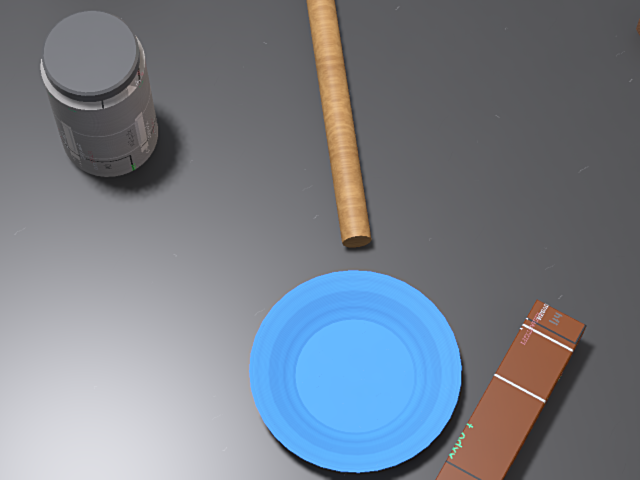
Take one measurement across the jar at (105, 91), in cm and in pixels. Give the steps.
Physical span ~ 8.1 cm
Edge pixels: (50, 103), (149, 83)
Apparent span = sqrt((149 - 50)**2 + (103 - 83)**2) = 101 px
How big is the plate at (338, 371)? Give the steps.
Physical span ~ 17.1 cm
Edge pixels: (249, 371), (460, 371)
Apparent span = 460 - 249 = 211 px
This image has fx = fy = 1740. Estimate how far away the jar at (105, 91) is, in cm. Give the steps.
Distance from the camera = focal length * physical span / apparent span = 1740 * 8.1 / 101 = 139.5 cm
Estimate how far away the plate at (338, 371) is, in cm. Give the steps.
Distance from the camera = focal length * physical span / apparent span = 1740 * 17.1 / 211 = 141.0 cm
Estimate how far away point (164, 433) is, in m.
1.405
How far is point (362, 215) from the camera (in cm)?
145.4
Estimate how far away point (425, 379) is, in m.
1.415
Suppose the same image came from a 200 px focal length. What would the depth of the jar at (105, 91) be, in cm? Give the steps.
Distance from the camera = focal length * physical span / apparent span = 200 * 8.1 / 101 = 16.0 cm
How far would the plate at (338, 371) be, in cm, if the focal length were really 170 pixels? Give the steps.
Distance from the camera = focal length * physical span / apparent span = 170 * 17.1 / 211 = 13.8 cm
